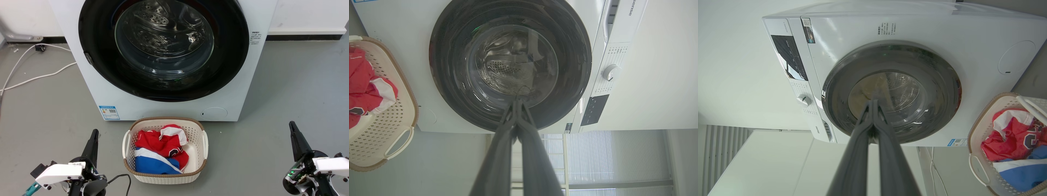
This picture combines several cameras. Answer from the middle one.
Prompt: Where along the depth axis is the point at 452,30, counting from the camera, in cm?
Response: approx. 36.1 cm

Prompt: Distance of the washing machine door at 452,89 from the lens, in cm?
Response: approx. 45.4 cm

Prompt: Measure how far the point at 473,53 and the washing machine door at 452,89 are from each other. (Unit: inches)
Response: approx. 5.6 in

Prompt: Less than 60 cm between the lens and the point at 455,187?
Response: no

